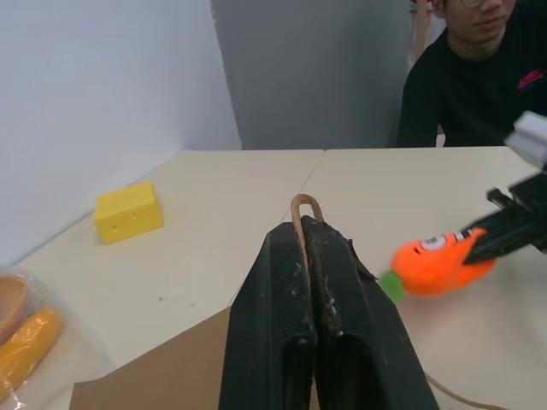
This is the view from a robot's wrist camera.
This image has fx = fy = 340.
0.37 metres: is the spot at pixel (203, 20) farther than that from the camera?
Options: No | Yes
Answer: Yes
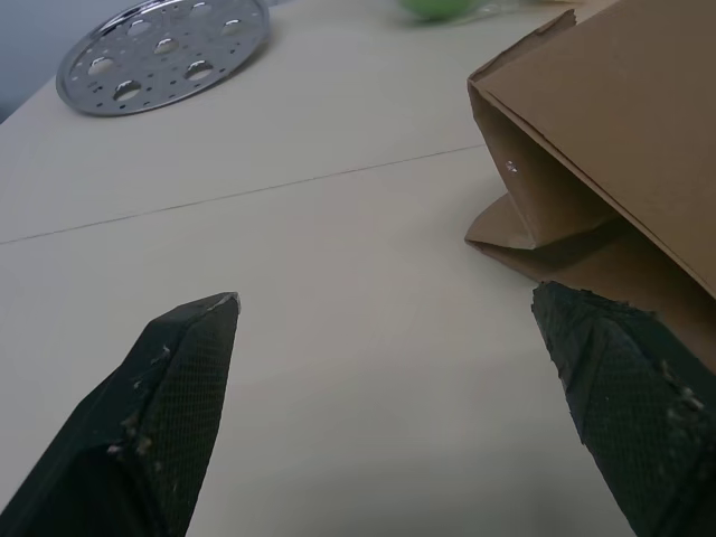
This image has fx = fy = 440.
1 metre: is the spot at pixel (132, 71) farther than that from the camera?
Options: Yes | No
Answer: No
